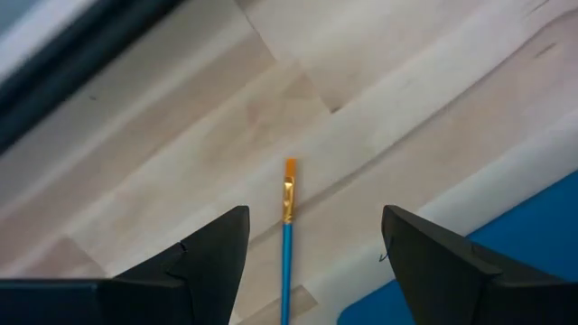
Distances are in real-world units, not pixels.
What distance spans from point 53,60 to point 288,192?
141 mm

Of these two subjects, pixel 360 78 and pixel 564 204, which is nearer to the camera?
pixel 360 78

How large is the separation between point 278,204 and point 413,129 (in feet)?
0.313

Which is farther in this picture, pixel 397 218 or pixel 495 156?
pixel 495 156

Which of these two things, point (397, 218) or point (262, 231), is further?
point (262, 231)

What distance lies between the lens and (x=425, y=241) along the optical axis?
7.9cm

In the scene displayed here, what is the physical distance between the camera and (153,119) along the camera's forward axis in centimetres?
16.9

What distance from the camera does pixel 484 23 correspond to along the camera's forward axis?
0.163m

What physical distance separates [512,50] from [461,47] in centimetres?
3.1

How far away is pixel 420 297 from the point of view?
82 mm

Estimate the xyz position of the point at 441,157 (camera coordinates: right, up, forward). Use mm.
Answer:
(95, 5, 184)

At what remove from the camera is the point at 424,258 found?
0.080 meters

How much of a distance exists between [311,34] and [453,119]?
0.100 m

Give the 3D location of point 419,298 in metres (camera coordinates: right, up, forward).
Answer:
(0.037, -0.038, 0.083)

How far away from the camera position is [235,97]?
168mm

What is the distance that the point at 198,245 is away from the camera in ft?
0.238

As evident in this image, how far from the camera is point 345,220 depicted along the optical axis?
7.61 inches

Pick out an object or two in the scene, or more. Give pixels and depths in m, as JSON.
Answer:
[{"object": "blue-handled brush", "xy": [288, 239], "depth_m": 0.192}]
